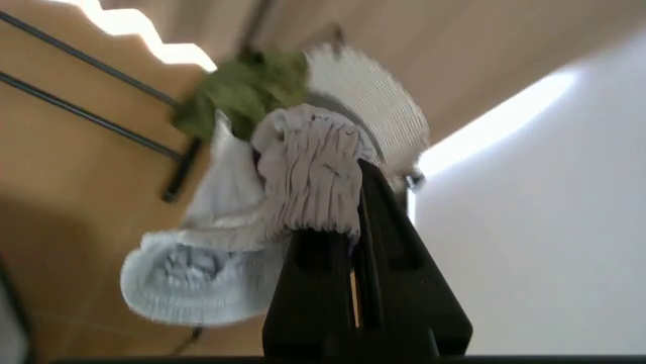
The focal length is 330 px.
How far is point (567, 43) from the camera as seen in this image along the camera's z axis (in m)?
0.812

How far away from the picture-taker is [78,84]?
761 millimetres

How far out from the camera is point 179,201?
842 mm

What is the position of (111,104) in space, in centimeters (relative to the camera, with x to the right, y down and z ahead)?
(-51.1, -19.4, 78.8)

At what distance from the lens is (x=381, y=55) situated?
0.831 m

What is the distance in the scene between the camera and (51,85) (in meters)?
0.729

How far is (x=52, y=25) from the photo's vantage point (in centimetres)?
76.8

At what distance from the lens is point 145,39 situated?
88.8 cm

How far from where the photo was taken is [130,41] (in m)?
0.861

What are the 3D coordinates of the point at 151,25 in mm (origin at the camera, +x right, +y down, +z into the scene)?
(-476, -446, 909)

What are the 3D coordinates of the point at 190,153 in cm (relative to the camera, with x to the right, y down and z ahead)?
(-33.5, -7.9, 83.5)

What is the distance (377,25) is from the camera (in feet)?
2.495
